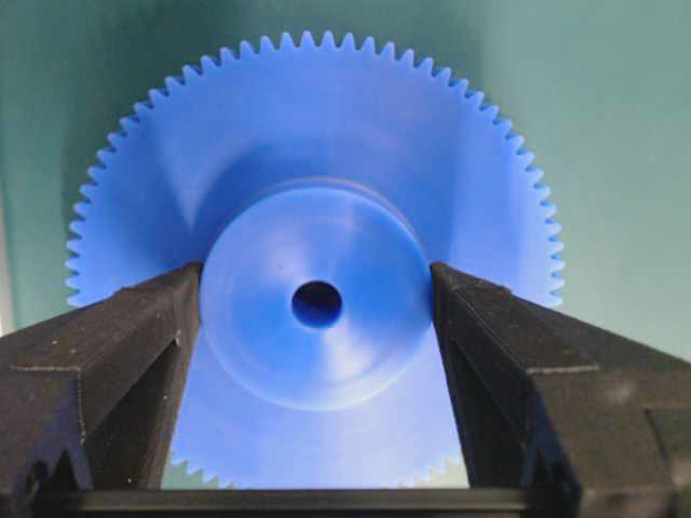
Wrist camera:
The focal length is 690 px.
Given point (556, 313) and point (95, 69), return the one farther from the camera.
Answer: Point (95, 69)
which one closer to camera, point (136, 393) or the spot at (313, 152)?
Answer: Point (136, 393)
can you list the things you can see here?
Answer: there's a blue plastic gear with a raised hub, two dark gripper fingers, and a green surface behind them.
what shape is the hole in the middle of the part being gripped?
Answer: the hole is round.
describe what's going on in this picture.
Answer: a dark two-fingered gripper is positioned around the raised round hub of a blue toothed gear, with a finger on either side. the gear's wide toothed rim spreads out behind the hub, and the background is a plain greenish surface.
